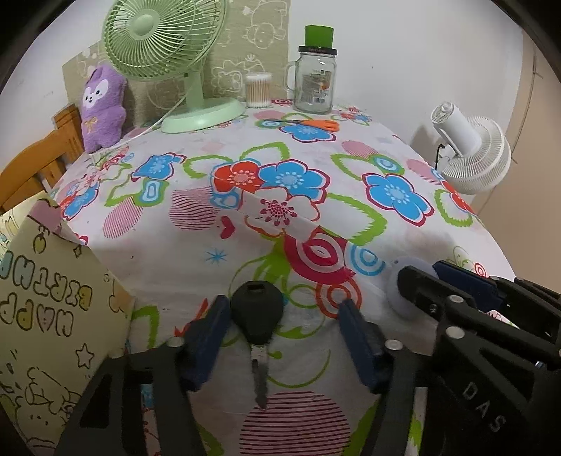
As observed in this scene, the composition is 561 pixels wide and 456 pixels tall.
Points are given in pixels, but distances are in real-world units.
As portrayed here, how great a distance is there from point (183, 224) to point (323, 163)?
0.160 metres

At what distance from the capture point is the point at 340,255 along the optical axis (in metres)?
0.148

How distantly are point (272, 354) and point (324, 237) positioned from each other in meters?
0.091

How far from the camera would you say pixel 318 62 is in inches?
11.03

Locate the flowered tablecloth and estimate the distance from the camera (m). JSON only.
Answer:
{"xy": [316, 196], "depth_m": 0.189}

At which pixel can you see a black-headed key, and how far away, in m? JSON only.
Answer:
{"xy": [258, 323], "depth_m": 0.114}

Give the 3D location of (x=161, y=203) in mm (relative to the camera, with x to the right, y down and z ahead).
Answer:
(-118, -40, 182)

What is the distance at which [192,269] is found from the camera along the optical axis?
13.9 centimetres

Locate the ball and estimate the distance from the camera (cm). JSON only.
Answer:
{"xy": [402, 305], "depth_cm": 11.6}

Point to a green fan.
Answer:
(168, 53)

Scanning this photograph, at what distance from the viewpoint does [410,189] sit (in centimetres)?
20.8

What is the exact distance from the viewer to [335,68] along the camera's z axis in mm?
294

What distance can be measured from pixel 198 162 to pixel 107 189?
0.435 ft

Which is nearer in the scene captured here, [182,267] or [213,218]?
[182,267]

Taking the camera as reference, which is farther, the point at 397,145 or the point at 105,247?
the point at 397,145

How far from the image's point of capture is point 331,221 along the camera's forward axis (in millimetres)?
170

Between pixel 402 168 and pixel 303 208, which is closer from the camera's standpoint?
pixel 303 208

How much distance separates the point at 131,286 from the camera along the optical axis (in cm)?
12.8

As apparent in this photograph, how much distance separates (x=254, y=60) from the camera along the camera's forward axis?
35.4cm

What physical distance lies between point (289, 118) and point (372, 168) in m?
0.191

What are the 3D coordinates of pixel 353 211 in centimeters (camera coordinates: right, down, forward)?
(6.1, -3.0, 17.8)

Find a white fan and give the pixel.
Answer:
(470,151)
